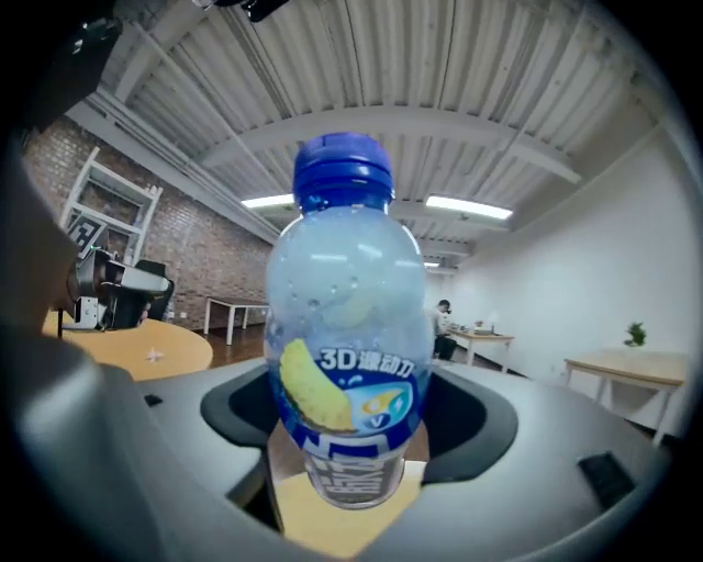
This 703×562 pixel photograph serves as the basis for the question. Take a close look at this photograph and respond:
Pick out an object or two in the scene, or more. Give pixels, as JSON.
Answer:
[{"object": "bottle", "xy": [345, 361]}]

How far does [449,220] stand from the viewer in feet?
7.91

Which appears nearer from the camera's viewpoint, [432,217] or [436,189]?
[436,189]

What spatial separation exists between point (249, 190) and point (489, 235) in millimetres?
4756

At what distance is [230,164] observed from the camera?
1.85 metres

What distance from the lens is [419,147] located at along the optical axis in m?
1.51

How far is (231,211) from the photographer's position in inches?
101.22

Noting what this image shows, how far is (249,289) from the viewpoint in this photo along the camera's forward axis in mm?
3414

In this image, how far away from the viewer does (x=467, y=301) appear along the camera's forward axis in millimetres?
3529

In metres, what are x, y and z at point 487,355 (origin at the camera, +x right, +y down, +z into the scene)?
(2.566, 1.428, 2.558)

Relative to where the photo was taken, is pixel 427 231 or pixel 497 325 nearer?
pixel 497 325

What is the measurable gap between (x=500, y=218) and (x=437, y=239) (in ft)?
5.29

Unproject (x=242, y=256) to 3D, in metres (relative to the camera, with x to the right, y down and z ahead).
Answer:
(-2.350, -0.526, 3.093)

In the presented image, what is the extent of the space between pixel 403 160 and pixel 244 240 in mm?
3289

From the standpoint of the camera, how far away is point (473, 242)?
11.217ft

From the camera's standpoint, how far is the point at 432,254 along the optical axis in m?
4.33

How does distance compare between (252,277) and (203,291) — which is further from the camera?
(252,277)

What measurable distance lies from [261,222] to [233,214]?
590mm
